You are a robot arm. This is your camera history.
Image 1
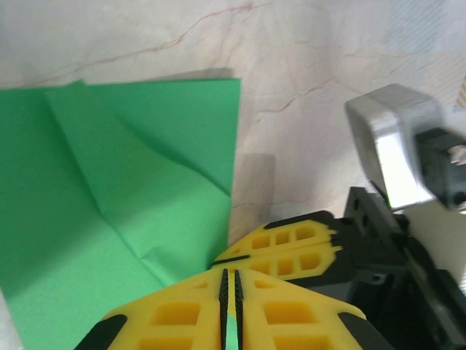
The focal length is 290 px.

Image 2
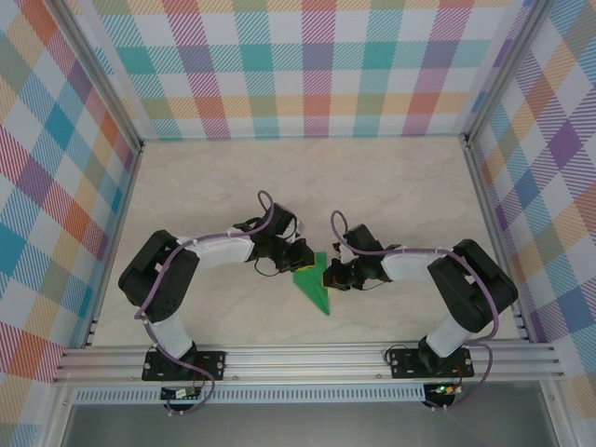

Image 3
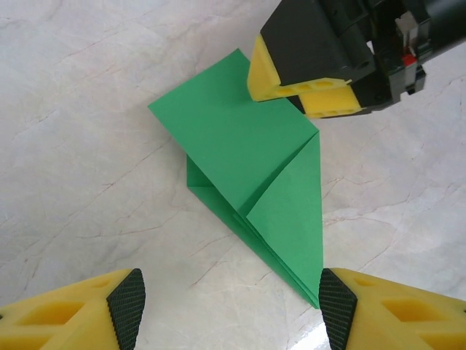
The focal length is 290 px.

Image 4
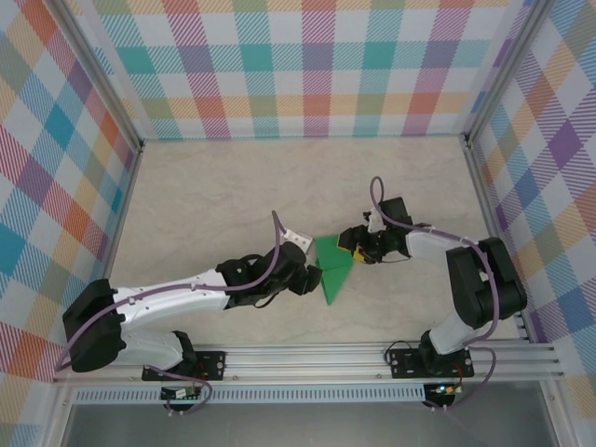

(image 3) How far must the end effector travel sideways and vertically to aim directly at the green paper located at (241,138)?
0.3 inches to the right / 0.2 inches up
